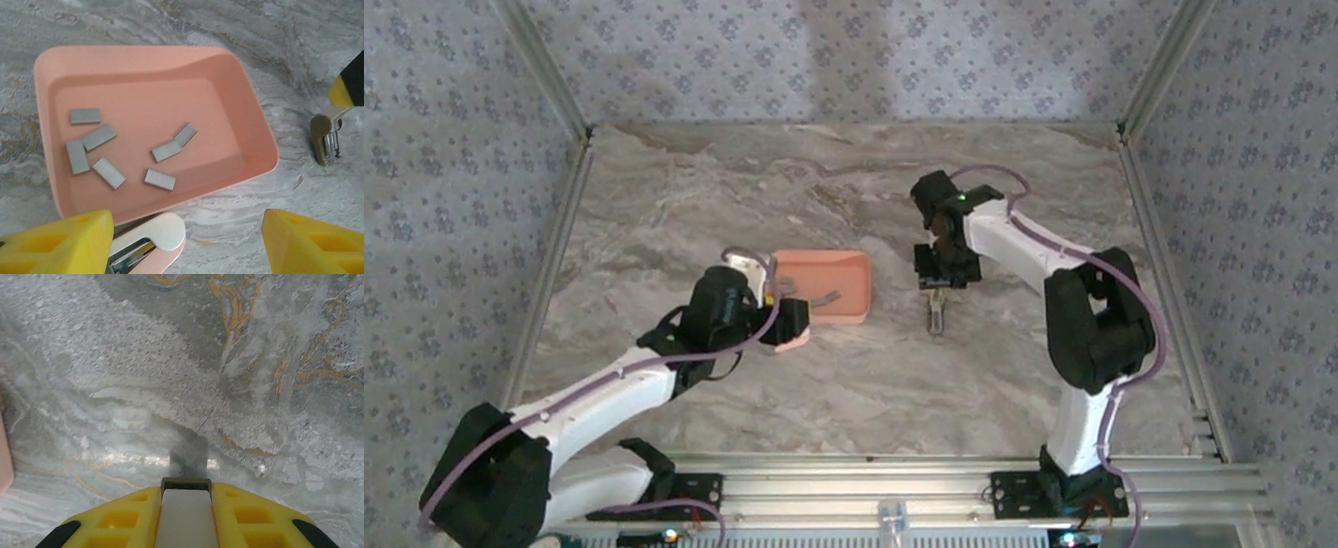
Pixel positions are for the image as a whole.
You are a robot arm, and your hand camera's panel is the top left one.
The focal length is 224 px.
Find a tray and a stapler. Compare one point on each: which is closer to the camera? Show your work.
Tray: pixel (142, 51), depth: about 19.1 cm
Stapler: pixel (152, 245), depth: about 15.5 cm
Comparison: 15.5 < 19.1
Closer to the camera: stapler
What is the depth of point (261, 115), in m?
0.217
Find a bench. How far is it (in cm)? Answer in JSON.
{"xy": [284, 34], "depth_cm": 36.5}
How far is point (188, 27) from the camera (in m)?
0.283
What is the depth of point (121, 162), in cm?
18.9
